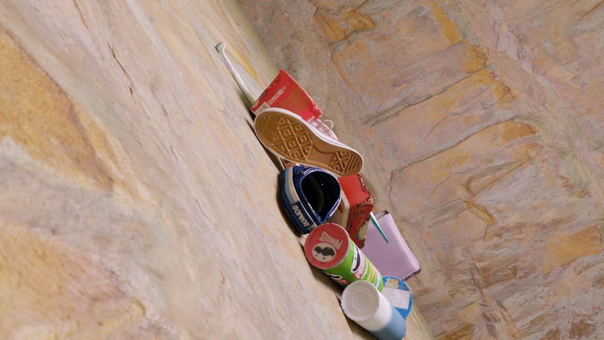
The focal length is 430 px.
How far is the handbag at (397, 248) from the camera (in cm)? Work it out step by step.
Edge pixels: (369, 221), (404, 281)
Physical span parallel to the image plane ≈ 19.9 cm
Apparent span = sqrt((404 - 369)^2 + (281 - 221)^2) = 69 px
Distance from the camera = focal length * physical span / apparent span = 430 * 19.9 / 69 = 124.0 cm
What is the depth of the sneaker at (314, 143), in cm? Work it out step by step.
Edge pixels: (257, 114), (356, 173)
Physical span parallel to the image plane ≈ 23.3 cm
Apparent span = sqrt((356 - 257)^2 + (173 - 114)^2) = 115 px
Distance from the camera = focal length * physical span / apparent span = 430 * 23.3 / 115 = 87.1 cm
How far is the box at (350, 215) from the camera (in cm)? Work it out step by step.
Edge pixels: (357, 173), (362, 248)
Physical span parallel to the image plane ≈ 15.1 cm
Apparent span = sqrt((362 - 357)^2 + (248 - 173)^2) = 75 px
Distance from the camera = focal length * physical span / apparent span = 430 * 15.1 / 75 = 86.6 cm
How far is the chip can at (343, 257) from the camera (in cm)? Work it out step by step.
Edge pixels: (326, 222), (381, 291)
Physical span parallel to the image plane ≈ 14.9 cm
Apparent span = sqrt((381 - 326)^2 + (291 - 222)^2) = 88 px
Distance from the camera = focal length * physical span / apparent span = 430 * 14.9 / 88 = 72.8 cm
